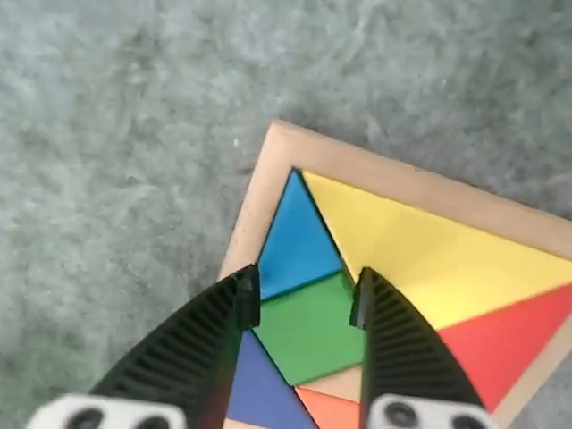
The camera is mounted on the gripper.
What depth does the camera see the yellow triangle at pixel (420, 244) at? Relative to the camera, the yellow triangle at pixel (420, 244) sits at a depth of 12.3 centimetres.
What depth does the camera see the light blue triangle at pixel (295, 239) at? Relative to the camera, the light blue triangle at pixel (295, 239) sits at a depth of 12.3 centimetres.
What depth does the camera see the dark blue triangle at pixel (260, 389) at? Relative to the camera, the dark blue triangle at pixel (260, 389) sits at a depth of 14.9 centimetres.
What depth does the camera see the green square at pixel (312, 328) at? Relative to the camera, the green square at pixel (312, 328) sits at a depth of 13.6 centimetres.
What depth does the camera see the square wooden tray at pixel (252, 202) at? Relative to the camera, the square wooden tray at pixel (252, 202) sits at a depth of 12.0 centimetres.
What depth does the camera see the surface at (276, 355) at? Relative to the camera, the surface at (276, 355) sits at a depth of 14.2 centimetres.
